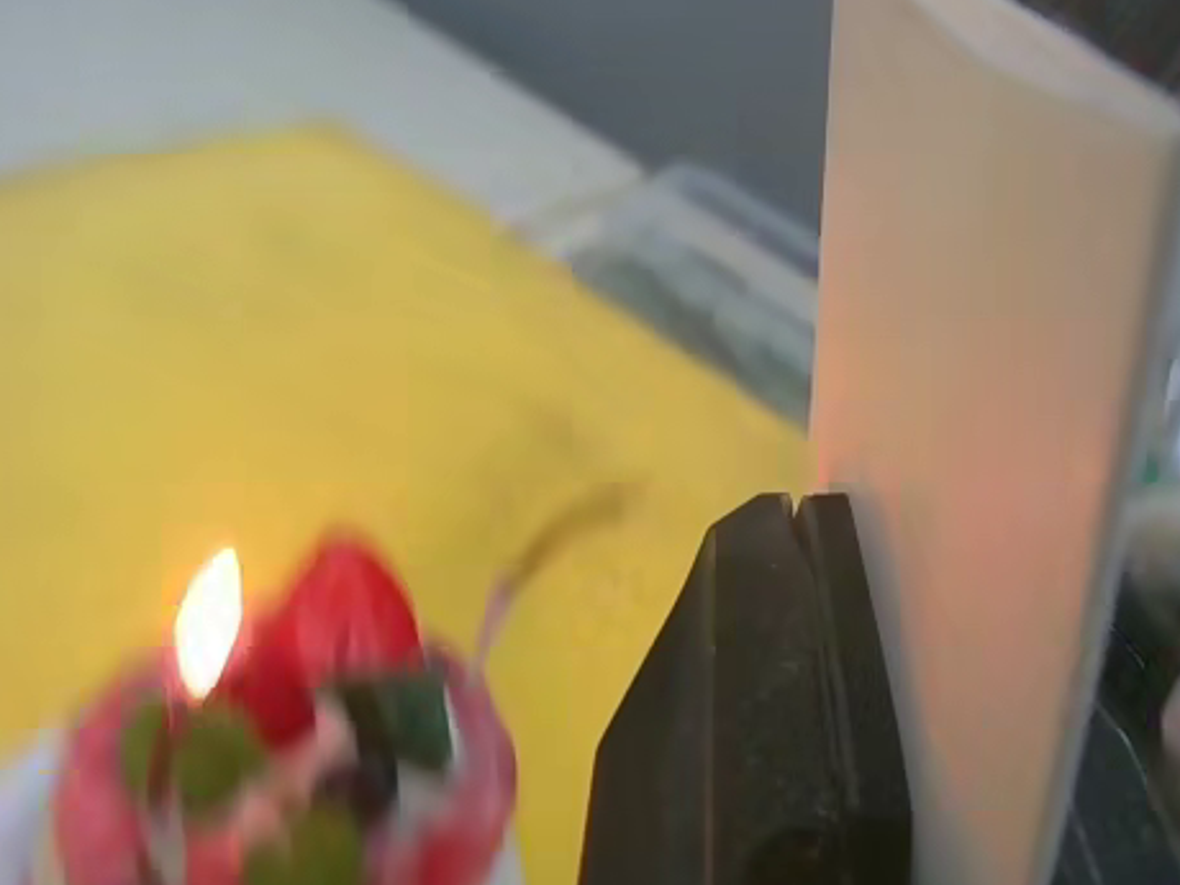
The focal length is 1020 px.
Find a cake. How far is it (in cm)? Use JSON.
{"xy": [278, 819], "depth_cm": 17.2}
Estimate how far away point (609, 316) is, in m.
0.53
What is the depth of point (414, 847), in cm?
18.8
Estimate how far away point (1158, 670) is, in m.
0.25
